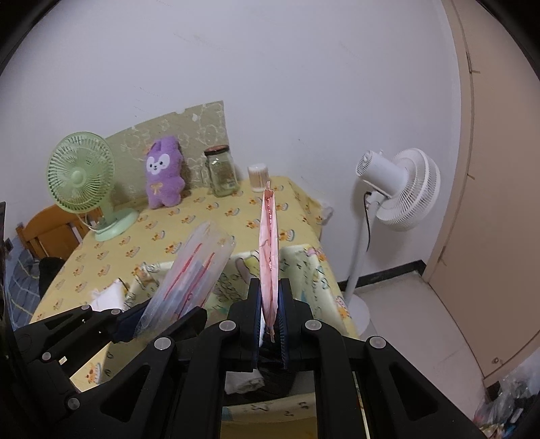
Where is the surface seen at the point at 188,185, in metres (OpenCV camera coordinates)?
(-0.278, -0.163, 0.676)

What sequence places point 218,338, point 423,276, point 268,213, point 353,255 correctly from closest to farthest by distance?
1. point 218,338
2. point 268,213
3. point 353,255
4. point 423,276

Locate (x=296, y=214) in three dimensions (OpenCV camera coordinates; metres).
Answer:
(0.062, -0.040, 0.455)

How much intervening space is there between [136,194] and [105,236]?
24.3 cm

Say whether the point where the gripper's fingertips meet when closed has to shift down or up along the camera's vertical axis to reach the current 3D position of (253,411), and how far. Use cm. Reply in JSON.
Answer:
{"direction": "down", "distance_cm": 6.6}

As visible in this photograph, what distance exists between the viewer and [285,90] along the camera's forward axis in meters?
0.537

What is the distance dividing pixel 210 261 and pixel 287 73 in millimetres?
634

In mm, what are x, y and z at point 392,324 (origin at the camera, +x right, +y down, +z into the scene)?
(662, 487, 890)

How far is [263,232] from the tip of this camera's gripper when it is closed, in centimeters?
3.9

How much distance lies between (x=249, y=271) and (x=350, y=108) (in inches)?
25.97

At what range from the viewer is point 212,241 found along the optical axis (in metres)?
0.152

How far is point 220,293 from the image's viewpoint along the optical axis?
22.7 cm

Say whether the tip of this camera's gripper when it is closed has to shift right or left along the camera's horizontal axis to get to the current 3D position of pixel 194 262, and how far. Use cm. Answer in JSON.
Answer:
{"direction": "left", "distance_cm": 5.4}

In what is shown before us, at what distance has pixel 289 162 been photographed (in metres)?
0.674

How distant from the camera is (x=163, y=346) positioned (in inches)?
2.45

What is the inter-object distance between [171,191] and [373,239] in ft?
2.895

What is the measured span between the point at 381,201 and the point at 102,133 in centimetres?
100.3

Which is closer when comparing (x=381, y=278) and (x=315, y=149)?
(x=315, y=149)

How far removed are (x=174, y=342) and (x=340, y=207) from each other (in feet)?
2.645

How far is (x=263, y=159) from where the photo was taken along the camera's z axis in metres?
0.661

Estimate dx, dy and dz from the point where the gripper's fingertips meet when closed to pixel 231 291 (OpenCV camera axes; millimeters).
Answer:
(-43, 30, 97)

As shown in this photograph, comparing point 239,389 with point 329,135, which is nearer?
point 239,389

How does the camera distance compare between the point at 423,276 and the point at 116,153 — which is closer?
the point at 116,153

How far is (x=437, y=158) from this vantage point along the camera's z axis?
68.5 cm

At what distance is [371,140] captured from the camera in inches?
25.35

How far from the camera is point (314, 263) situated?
0.190 m

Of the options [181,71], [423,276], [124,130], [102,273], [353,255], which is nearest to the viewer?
[102,273]
